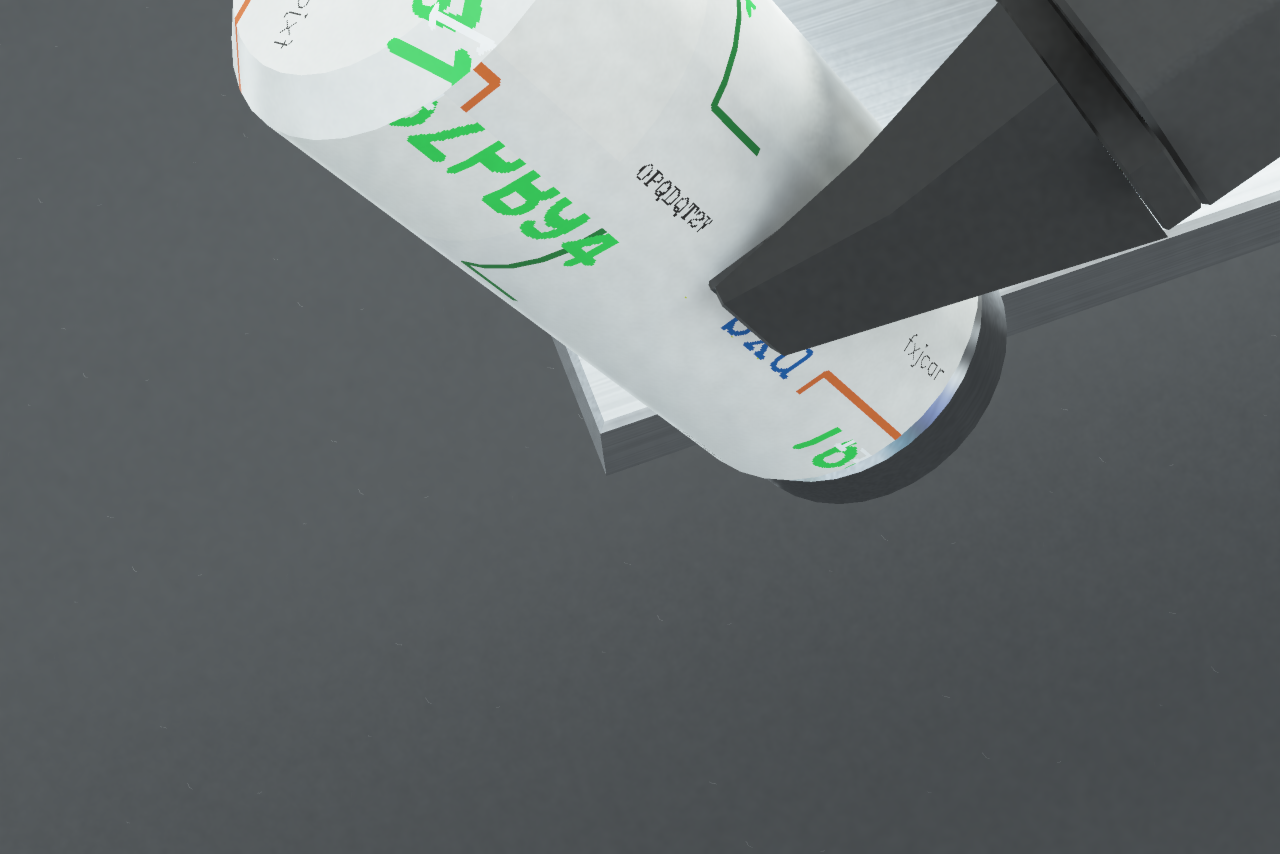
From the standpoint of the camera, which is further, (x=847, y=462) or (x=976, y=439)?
(x=976, y=439)

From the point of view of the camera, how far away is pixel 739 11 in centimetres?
26.0

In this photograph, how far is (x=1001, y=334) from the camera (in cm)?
33.2

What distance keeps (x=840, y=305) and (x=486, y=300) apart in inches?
41.46

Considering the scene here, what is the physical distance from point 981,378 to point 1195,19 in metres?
0.102

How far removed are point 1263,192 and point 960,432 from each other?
0.743 feet

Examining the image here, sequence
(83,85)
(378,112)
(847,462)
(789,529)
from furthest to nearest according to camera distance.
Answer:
(83,85), (789,529), (847,462), (378,112)

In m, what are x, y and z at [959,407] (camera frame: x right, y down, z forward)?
(0.056, -0.003, 0.324)

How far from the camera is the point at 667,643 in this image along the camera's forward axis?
1.190 m

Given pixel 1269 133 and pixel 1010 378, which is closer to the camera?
pixel 1269 133

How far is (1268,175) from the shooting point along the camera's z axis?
51.4 cm

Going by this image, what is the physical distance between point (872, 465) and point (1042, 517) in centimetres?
92.1

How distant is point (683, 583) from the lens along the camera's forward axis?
3.963 feet

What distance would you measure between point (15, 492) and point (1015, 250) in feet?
3.634

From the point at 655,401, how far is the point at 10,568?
1.025 metres

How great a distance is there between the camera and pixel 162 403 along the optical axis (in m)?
1.286

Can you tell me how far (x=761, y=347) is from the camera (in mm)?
287

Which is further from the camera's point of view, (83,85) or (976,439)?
(83,85)

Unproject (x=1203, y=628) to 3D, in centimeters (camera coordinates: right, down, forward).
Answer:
(35.7, 12.8, 117.8)

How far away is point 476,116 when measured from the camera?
0.235 metres

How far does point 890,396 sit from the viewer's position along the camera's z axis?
0.308 metres

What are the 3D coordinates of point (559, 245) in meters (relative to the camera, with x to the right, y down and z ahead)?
(-0.011, -0.025, 0.258)

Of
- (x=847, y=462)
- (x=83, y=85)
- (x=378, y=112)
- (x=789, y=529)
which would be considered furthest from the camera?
(x=83, y=85)
